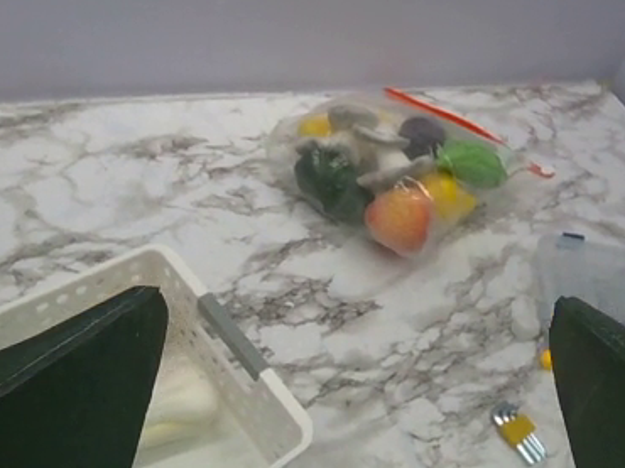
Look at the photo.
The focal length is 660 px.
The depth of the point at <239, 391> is 52.6cm.
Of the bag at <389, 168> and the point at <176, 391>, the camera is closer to the point at <176, 391>.
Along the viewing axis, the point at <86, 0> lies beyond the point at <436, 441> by 11.9cm.
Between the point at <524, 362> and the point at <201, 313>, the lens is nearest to the point at <201, 313>.
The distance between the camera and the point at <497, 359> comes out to 64.1cm.
